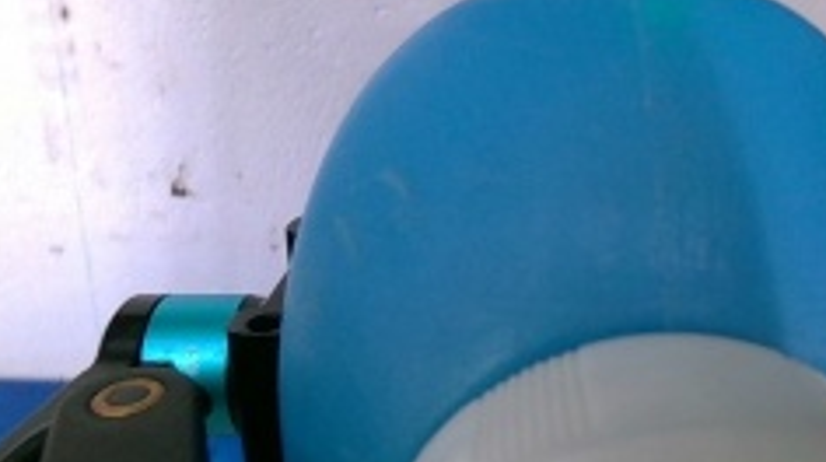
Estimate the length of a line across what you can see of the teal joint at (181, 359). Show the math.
Actual span ≈ 1.1 cm
Edges: (141, 357), (224, 363)
Span in the image = √((224 - 141)² + (363 - 357)²) = 83 px
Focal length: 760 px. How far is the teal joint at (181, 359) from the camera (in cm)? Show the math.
Depth = focal length × actual span / span in the image = 760 × 1.1 / 83 = 10.1 cm
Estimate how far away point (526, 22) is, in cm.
8.8
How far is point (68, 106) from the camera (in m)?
0.290
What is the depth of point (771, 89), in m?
0.084
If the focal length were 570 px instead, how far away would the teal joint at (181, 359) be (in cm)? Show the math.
Depth = focal length × actual span / span in the image = 570 × 1.1 / 83 = 7.6 cm
